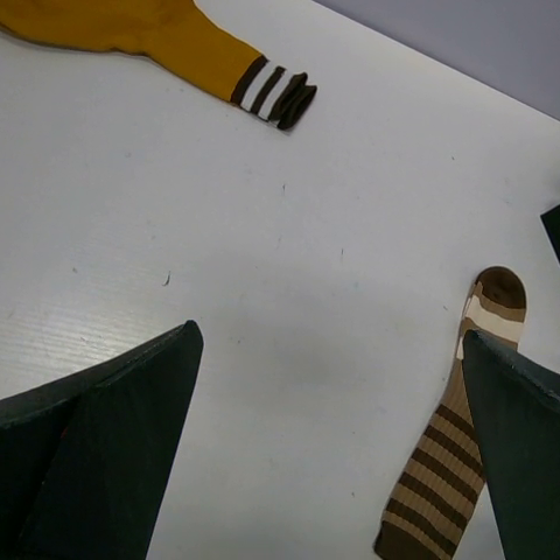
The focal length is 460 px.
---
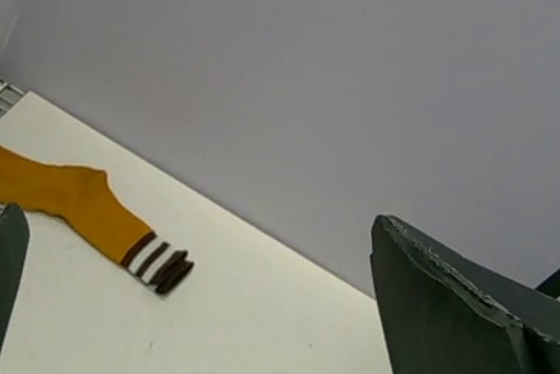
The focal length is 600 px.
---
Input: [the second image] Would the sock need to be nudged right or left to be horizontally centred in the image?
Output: Right
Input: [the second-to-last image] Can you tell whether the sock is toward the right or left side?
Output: Right
